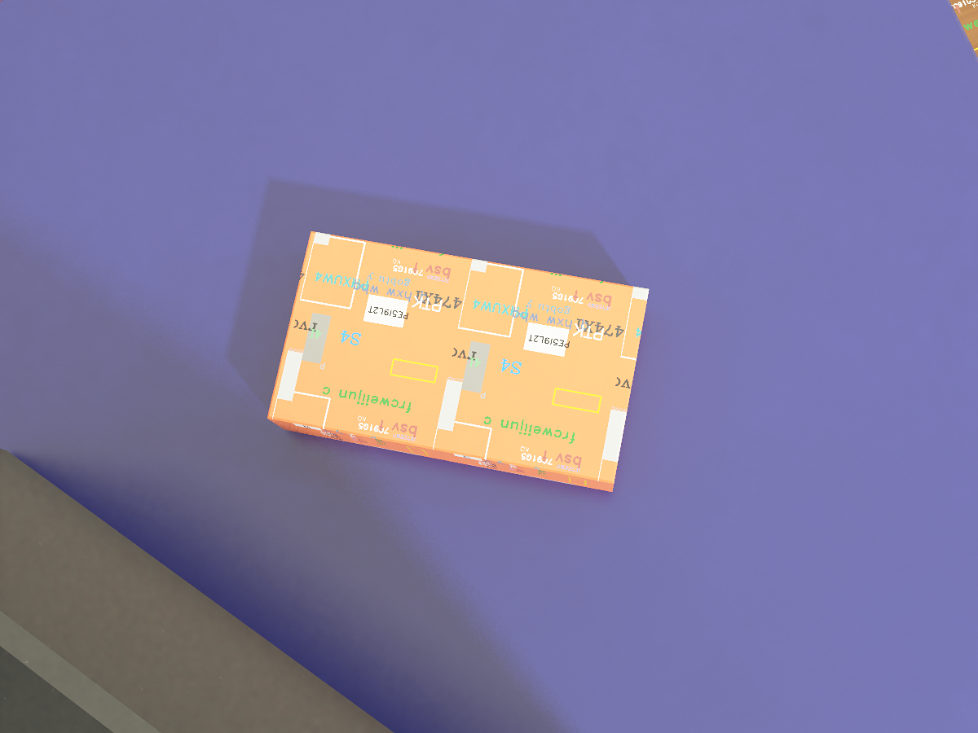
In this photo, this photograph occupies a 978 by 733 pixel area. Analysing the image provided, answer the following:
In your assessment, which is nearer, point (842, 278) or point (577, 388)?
point (577, 388)

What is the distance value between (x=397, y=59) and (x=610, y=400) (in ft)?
0.62

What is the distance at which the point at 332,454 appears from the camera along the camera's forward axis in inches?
21.38

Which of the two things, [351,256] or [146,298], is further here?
[146,298]

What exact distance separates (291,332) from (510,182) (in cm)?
11.9

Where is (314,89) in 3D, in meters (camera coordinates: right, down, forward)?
(-0.078, -0.125, 0.578)

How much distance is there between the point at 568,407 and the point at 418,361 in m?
0.06

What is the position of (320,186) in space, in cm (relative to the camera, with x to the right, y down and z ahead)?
(-7.4, -8.0, 56.8)

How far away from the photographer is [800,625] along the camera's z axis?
51.4cm

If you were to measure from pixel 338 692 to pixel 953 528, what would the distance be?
0.26m

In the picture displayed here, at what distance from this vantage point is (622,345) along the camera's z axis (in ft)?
1.68

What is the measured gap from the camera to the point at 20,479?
1.668 ft

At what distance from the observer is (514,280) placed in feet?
1.70

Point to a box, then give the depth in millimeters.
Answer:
[460, 360], 515 millimeters

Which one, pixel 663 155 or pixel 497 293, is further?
pixel 663 155

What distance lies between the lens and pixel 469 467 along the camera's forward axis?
53.8 cm

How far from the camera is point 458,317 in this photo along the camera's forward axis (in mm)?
518

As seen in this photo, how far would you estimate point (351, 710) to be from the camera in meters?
0.50
